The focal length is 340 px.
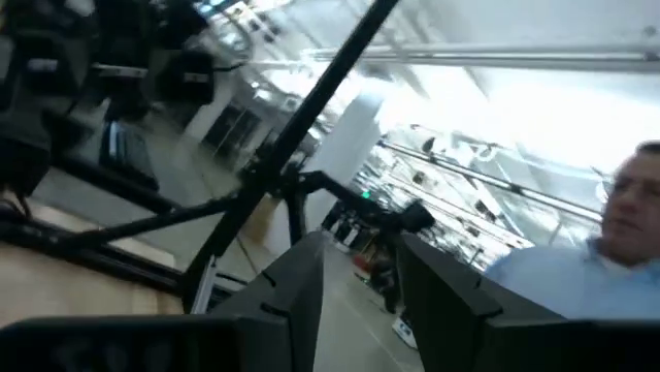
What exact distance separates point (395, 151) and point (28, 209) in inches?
201.62

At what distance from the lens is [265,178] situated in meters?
0.683

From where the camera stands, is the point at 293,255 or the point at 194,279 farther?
the point at 194,279

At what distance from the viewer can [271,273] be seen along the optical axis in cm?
7.5

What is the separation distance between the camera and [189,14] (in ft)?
1.418

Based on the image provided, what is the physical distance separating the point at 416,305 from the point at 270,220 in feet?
14.198

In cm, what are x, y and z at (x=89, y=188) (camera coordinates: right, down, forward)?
(-61.5, -0.2, 83.4)

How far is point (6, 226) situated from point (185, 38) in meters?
0.403

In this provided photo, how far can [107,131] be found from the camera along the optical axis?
41.19 inches

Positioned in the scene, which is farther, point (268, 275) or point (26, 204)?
point (26, 204)

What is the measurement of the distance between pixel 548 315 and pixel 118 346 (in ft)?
0.217

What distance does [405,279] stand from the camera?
0.096 m

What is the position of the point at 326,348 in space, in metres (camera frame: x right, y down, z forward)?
(-0.054, 1.337, 2.794)

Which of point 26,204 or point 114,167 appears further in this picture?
point 114,167

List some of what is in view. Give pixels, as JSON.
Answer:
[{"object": "blurred person", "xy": [619, 248]}]

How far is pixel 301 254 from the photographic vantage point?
0.087 metres

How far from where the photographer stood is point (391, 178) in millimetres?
5407

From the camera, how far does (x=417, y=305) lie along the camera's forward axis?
0.087m
